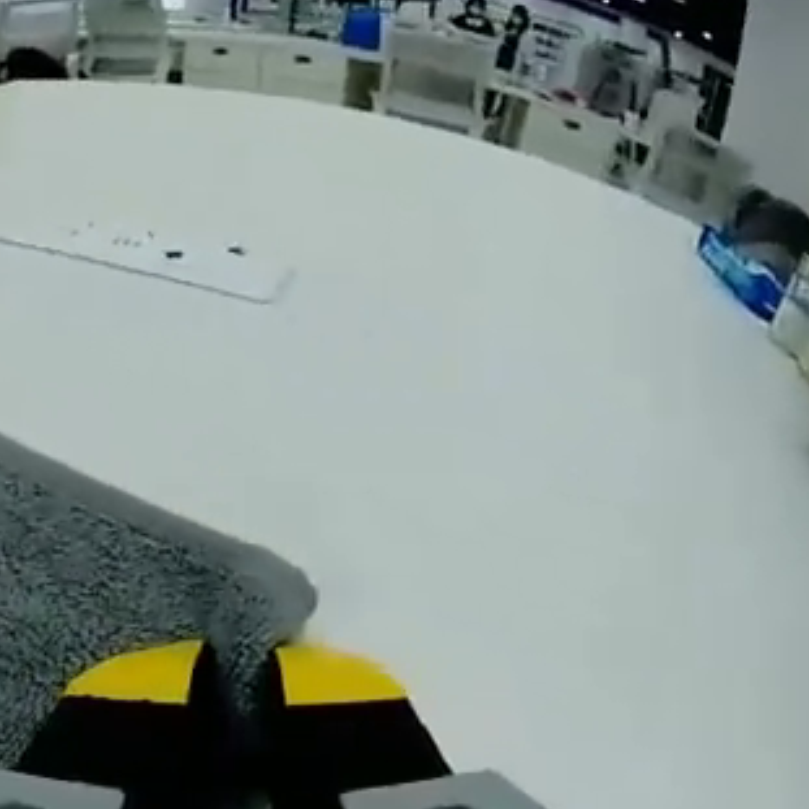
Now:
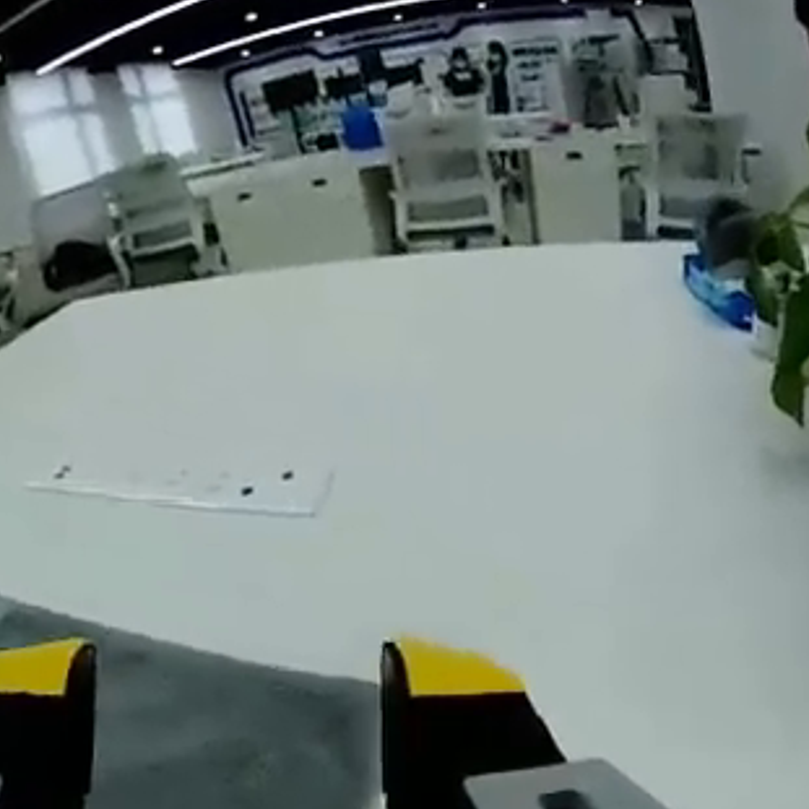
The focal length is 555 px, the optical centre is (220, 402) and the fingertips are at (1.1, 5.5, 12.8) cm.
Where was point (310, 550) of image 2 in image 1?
[254, 343]
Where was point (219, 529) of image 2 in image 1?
[121, 290]
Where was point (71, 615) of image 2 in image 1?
out of view
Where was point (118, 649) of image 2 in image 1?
out of view
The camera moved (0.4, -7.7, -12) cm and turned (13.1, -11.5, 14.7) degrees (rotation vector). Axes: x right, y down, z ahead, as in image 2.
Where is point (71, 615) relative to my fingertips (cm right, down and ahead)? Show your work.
Same point in image 1: out of view, so can't triangulate
Depth ~ 34.4 cm
Right of the camera ~ -10.1 cm
Down from the camera ~ 14.3 cm
Offset = (right, down, depth) - fingertips = (-10.1, 14.3, 34.4) - (1.1, 5.5, 12.8) = (-11.2, 8.8, 21.6) cm
Is that point where the fingertips would close? no
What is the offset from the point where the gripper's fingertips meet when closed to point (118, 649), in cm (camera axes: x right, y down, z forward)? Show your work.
Same point in image 1: out of view, so can't triangulate
Depth ~ 30.6 cm
Right of the camera ~ -6.2 cm
Down from the camera ~ 14.9 cm
Offset = (right, down, depth) - fingertips = (-6.2, 14.9, 30.6) - (1.1, 5.5, 12.8) = (-7.3, 9.4, 17.8) cm
Is that point where the fingertips would close? no
